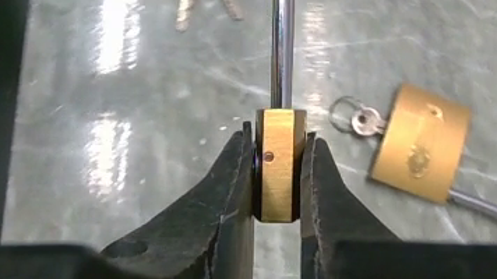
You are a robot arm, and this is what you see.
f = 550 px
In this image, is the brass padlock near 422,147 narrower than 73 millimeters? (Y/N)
Y
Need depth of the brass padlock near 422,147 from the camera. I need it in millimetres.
~349 millimeters
